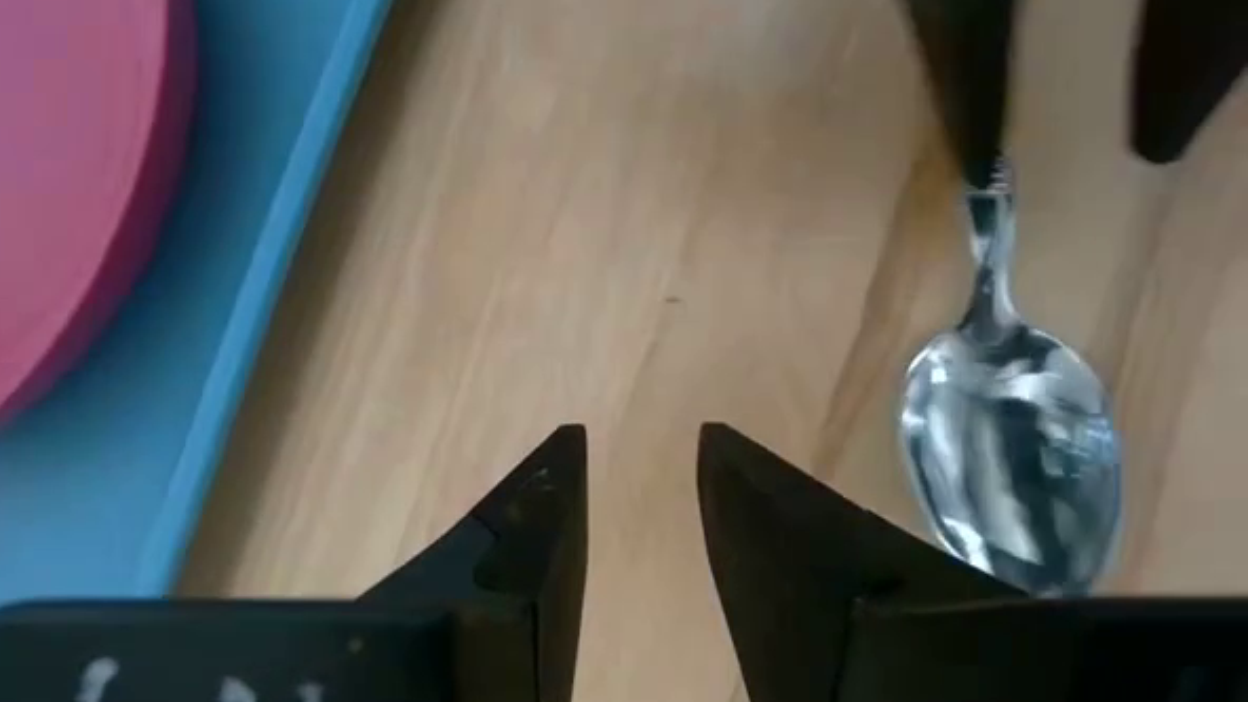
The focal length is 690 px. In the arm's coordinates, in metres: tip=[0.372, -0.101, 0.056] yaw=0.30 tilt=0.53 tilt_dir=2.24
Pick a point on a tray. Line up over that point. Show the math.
Tray: at (55, 509)
Going straight down, the gripper lands at: (673, 454)
Offset right in the image ≈ -0.196 m
Offset up in the image ≈ -0.018 m
Image right, in the arm's axes = (cos(yaw), sin(yaw)) = (cos(0.30), sin(0.30)) = (0.955, 0.296)
Image up, in the arm's axes = (-sin(yaw), cos(yaw)) = (-0.296, 0.955)
Move = offset right * image right + offset up * image up = -0.196 * (0.955, 0.296) + (-0.018) * (-0.296, 0.955) = (-0.182, -0.075) m
New position = tip + move = (0.372, -0.101) + (-0.182, -0.075) = (0.190, -0.176) m
Length of the move = sqrt((-0.182)^2 + (-0.075)^2) = 0.197 m
Lined up before the move (within 0.02 m)? 0.197 >= 0.02, so no
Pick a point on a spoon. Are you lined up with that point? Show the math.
Spoon: at (1010, 450)
Going straight down, the gripper lands at: (673, 454)
Offset right in the image ≈ 0.072 m
Offset up in the image ≈ 0.001 m
Image right, in the arm's axes = (cos(yaw), sin(yaw)) = (cos(0.30), sin(0.30)) = (0.955, 0.296)
Image up, in the arm's axes = (-sin(yaw), cos(yaw)) = (-0.296, 0.955)
Move = offset right * image right + offset up * image up = 0.072 * (0.955, 0.296) + 0.001 * (-0.296, 0.955) = (0.068, 0.022) m
New position = tip + move = (0.372, -0.101) + (0.068, 0.022) = (0.440, -0.079) m
Length of the move = sqrt(0.068^2 + 0.022^2) = 0.071 m
Lined up (within 0.02 m)? 0.071 >= 0.02, so no
